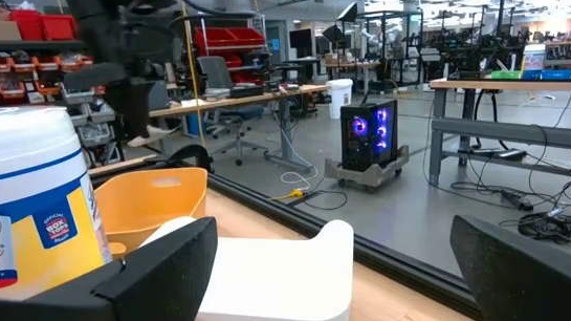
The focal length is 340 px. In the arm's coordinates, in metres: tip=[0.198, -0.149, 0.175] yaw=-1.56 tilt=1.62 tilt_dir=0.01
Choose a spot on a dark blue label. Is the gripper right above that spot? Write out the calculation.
Dark blue label: pixel (55, 221)
Spot straight below the gripper: below the image
Offset right in the image ≈ -0.133 m
Offset up in the image ≈ 0.052 m
Image right, in the arm's axes = (cos(yaw), sin(yaw)) = (cos(-1.56), sin(-1.56)) = (0.011, -1.000)
Image up, in the arm's axes = (-sin(yaw), cos(yaw)) = (1.000, 0.011)
Move = offset right * image right + offset up * image up = -0.133 * (0.011, -1.000) + 0.052 * (1.000, 0.011) = (0.051, 0.134) m
New position = tip + move = (0.198, -0.149) + (0.051, 0.134) = (0.249, -0.015) m
Length of the move = sqrt(0.051^2 + 0.134^2) = 0.143 m
Lined up (within 0.02 m)? 0.143 >= 0.02, so no
